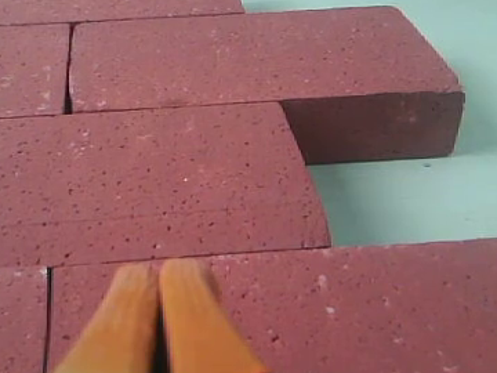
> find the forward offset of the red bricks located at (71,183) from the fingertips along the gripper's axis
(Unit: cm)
20.8
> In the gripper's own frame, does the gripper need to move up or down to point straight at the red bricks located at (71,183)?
down
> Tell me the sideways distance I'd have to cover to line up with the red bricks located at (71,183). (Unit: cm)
4.4 to the left
